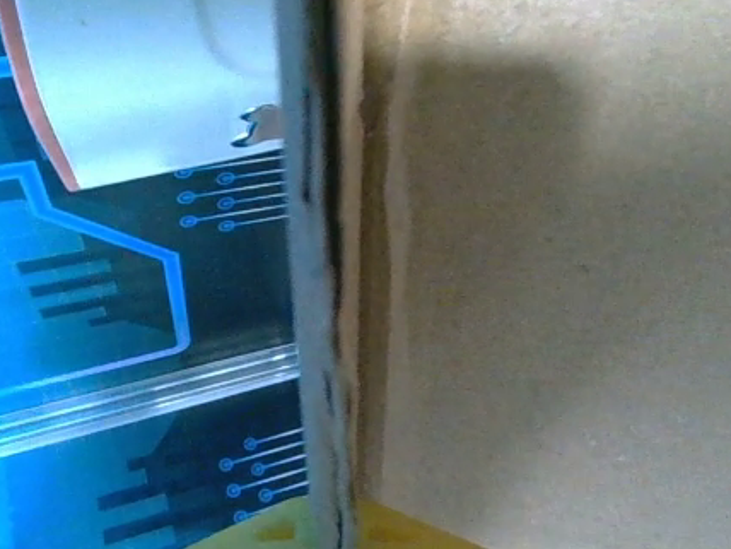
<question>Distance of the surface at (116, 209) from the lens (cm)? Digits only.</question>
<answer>62</answer>
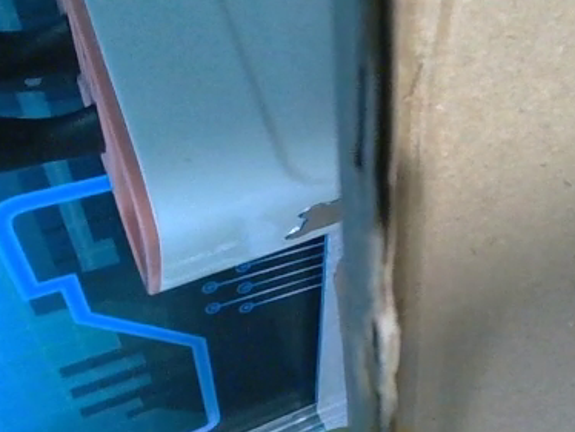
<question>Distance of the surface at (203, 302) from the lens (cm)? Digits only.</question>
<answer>68</answer>
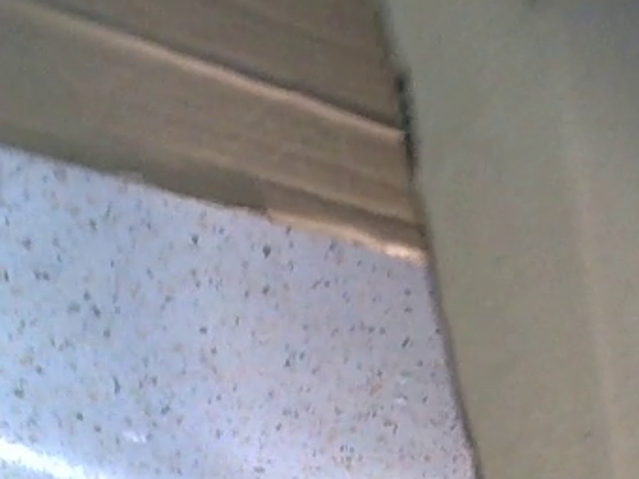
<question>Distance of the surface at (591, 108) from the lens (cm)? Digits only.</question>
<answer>17</answer>
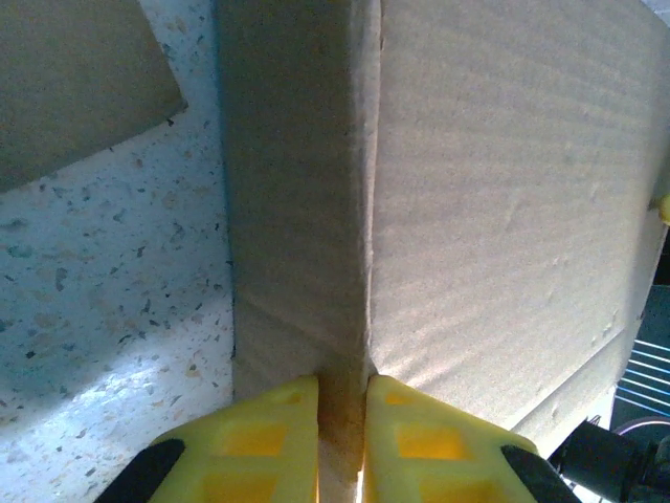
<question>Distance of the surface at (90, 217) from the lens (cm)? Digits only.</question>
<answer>9</answer>
